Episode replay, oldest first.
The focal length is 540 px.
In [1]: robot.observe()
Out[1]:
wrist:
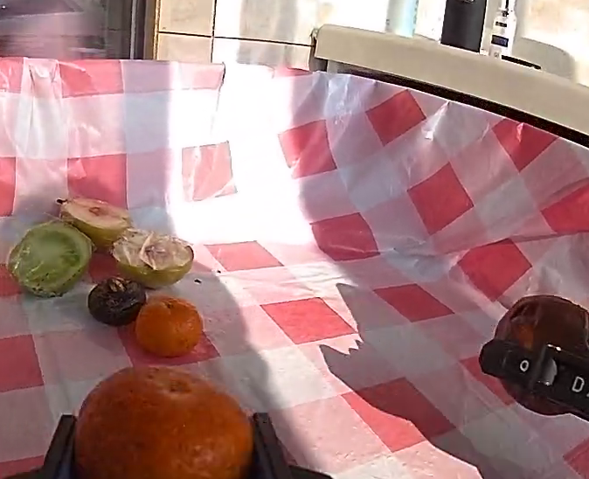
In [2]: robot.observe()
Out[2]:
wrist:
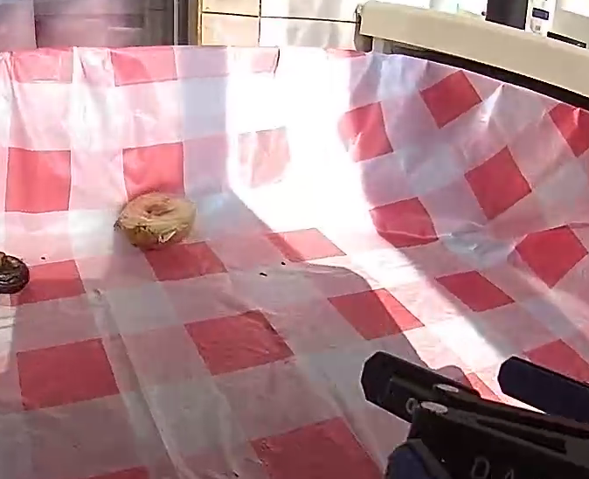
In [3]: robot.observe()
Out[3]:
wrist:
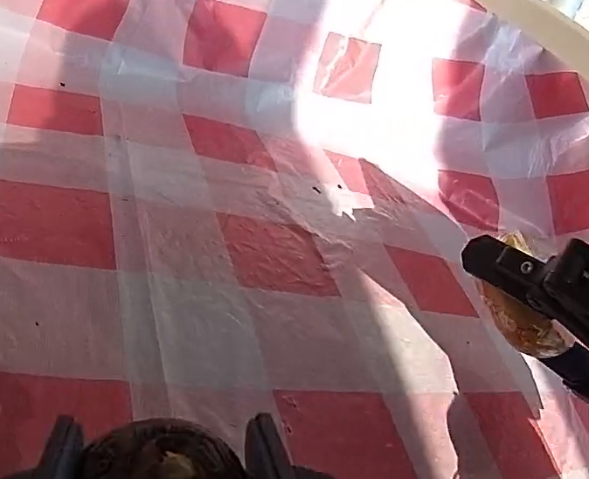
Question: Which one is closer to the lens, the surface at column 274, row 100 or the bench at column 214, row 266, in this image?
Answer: The nearer one is the bench at column 214, row 266.

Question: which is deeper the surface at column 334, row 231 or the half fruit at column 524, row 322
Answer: The more distant is the surface at column 334, row 231.

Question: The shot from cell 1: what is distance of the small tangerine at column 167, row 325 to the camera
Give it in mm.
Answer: 317 mm, roughly.

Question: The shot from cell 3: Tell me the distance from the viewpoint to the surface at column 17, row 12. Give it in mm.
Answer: It's about 301 mm away.

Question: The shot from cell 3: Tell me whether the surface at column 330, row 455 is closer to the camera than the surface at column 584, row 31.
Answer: Yes

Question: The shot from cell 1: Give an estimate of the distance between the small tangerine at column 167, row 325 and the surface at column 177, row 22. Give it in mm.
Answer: Somewhere around 497 mm.

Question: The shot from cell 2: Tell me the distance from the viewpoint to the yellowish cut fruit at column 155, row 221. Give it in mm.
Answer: 426 mm or so.

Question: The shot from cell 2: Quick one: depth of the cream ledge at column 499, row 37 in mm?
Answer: 639 mm from the camera.

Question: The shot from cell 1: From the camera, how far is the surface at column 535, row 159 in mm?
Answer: That's 468 mm.

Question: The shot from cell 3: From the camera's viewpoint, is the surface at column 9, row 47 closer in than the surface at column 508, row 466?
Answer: No

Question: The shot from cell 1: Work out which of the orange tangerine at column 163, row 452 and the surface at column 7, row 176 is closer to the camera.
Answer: I'd say the orange tangerine at column 163, row 452.

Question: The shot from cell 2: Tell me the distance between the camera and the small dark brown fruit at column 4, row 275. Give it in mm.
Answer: Close to 350 mm.

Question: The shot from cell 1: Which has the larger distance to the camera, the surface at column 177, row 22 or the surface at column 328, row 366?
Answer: The surface at column 177, row 22 is further away.

